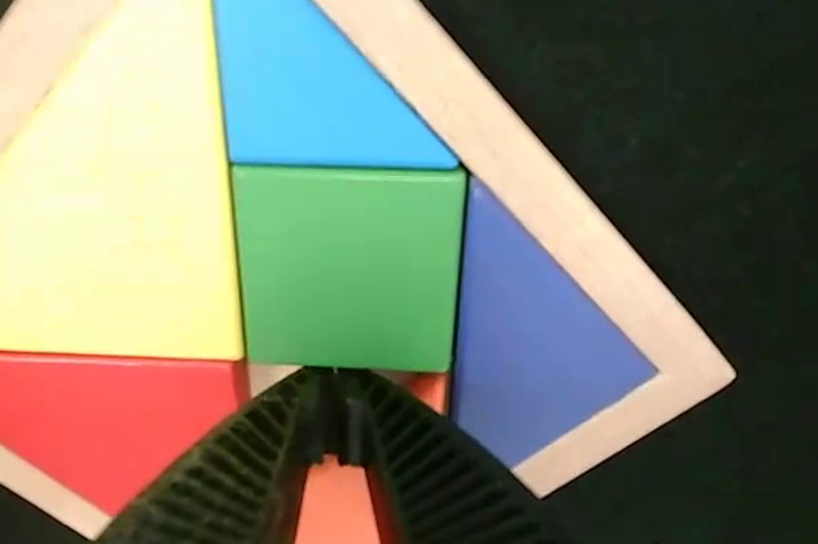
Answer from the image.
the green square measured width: 0.039 m
